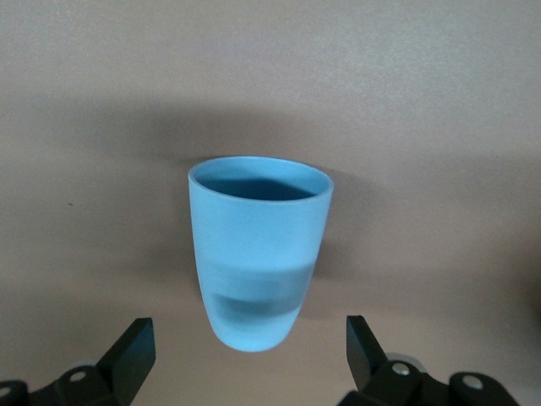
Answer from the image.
the small light-blue tapered plastic cup overall length = 0.12 m
the small light-blue tapered plastic cup est. width = 0.07 m
